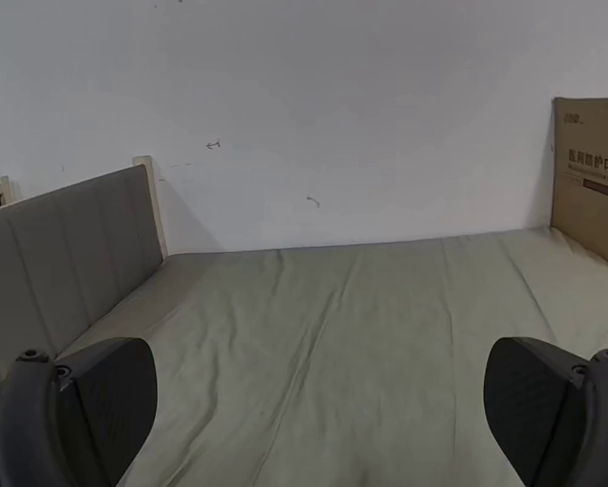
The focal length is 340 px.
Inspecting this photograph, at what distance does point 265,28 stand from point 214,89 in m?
0.272

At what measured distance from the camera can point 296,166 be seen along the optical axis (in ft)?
3.721

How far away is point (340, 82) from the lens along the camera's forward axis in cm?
102.0

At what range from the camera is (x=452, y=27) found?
0.911 meters

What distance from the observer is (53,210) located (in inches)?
26.65

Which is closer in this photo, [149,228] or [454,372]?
[454,372]

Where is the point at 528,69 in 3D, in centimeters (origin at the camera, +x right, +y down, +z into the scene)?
(79.9, -59.1, 92.9)

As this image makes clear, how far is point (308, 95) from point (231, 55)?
11.83 inches

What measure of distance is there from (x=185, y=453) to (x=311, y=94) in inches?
40.24

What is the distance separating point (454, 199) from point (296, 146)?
585 mm

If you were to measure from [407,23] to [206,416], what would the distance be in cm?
119.0

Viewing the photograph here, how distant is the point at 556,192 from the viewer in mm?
1055

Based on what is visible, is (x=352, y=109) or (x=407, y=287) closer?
(x=407, y=287)

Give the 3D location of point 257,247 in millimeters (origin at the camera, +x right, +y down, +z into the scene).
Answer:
(-169, 16, 1247)

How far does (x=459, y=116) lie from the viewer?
1.023 meters

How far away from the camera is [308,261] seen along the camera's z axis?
1.089m

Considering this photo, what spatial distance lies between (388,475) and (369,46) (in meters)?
1.115

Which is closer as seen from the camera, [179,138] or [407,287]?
[407,287]

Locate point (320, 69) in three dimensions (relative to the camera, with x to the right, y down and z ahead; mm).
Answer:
(52, -560, 1010)

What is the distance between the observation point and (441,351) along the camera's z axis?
0.611 meters

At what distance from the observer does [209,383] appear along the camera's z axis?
595mm
